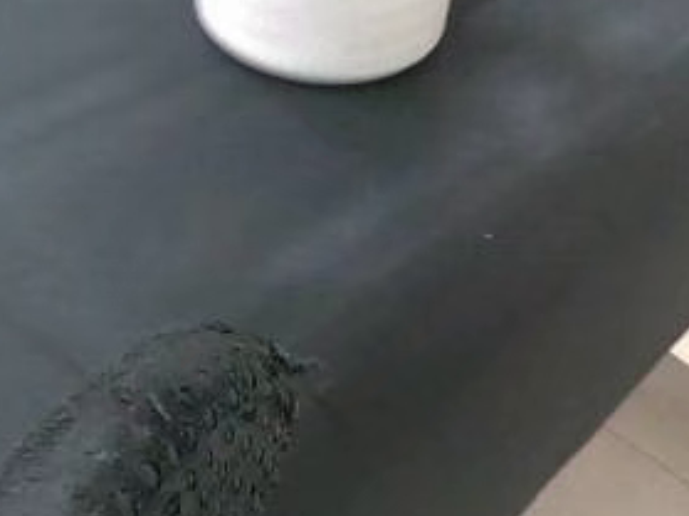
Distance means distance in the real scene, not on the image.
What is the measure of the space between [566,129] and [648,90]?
2.9 centimetres

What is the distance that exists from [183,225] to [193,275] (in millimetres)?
12

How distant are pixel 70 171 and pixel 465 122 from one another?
75mm

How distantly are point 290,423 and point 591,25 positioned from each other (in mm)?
164

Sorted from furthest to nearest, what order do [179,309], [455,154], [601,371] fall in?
[601,371], [455,154], [179,309]

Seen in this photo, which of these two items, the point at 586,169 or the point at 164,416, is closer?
the point at 164,416

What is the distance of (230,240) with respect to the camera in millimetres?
176

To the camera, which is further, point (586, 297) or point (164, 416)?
point (586, 297)

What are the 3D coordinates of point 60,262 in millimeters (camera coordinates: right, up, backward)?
(-44, -1, -170)

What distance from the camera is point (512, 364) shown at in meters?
0.207

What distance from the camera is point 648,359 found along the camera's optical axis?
27.4 cm

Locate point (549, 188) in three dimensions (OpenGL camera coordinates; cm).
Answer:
(4.1, 1.4, -19.9)

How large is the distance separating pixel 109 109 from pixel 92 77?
0.011 meters

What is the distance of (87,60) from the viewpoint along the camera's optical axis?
20.9cm

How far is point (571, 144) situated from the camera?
205 mm

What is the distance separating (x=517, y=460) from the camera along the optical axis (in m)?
0.231

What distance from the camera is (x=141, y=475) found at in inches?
2.83

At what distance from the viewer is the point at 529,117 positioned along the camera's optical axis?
209 mm

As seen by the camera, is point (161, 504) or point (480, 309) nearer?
point (161, 504)

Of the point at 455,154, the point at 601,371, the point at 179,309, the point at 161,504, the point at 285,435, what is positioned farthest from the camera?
the point at 601,371

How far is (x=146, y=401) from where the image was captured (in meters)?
0.079

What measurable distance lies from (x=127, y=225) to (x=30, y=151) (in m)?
0.026

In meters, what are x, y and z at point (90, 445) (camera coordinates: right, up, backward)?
(-0.017, -0.013, -0.073)
